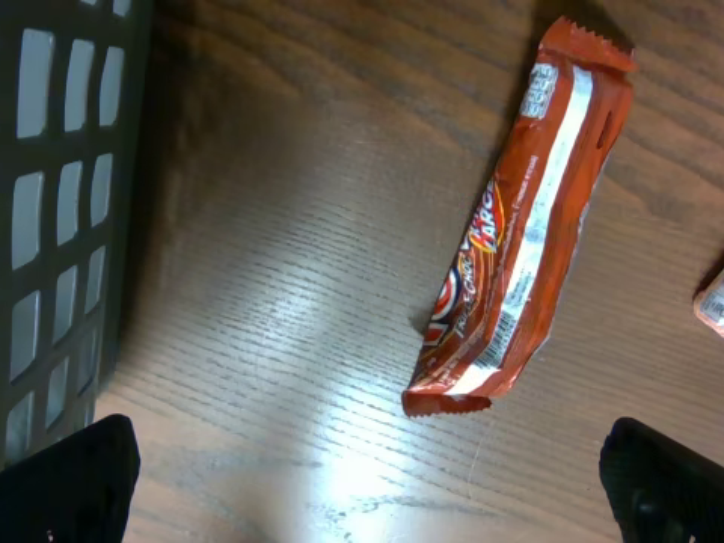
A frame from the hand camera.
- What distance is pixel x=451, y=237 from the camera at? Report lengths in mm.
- 229 millimeters
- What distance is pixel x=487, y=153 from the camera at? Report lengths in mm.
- 216 millimeters
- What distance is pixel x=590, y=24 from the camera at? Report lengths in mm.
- 197 millimeters
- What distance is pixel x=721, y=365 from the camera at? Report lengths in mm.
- 239 millimeters
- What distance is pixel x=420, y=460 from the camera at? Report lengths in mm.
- 268 millimeters
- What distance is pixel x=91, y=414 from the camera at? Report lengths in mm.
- 224 millimeters
